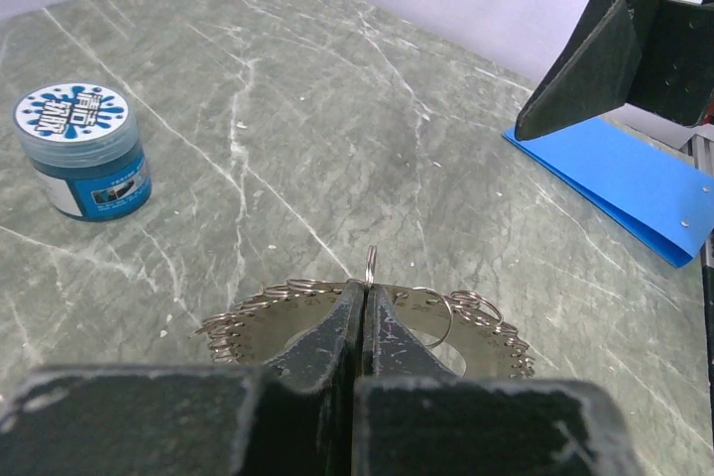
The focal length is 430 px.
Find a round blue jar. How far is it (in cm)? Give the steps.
Pixel: (76, 129)
Edge pixels: (58, 84), (112, 218)
Span in pixels = √((112 - 58)² + (218 - 84)²) = 144 px
True span ≈ 8.9 cm
Depth = focal length · true span / span in pixels = 430 · 8.9 / 144 = 26.6 cm
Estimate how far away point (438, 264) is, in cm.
34.5
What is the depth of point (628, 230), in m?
0.429
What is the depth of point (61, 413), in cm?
3.2
